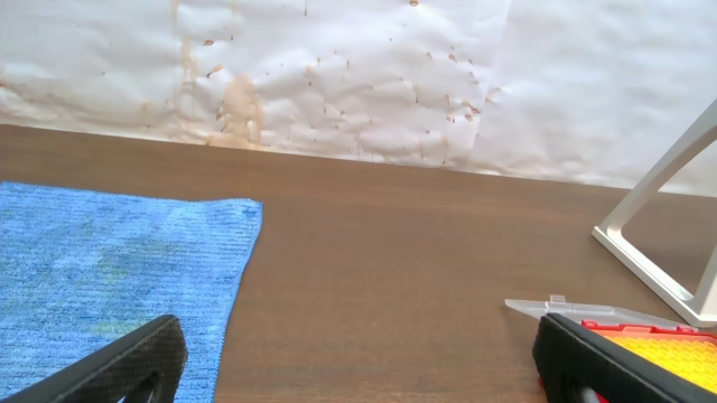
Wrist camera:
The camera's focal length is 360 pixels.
Keeping the camera still, which direction would the cloth near (112, 269) have to move to be centred left-to-right in the image? Answer left or right.
right
Direction in the image for moving the cloth near (112, 269) to the tip box near (657, 344)? Answer up or down.
down
The camera is staying still. Which way should the tip box near (657, 344) move so it's centred from side to side in the photo?
left
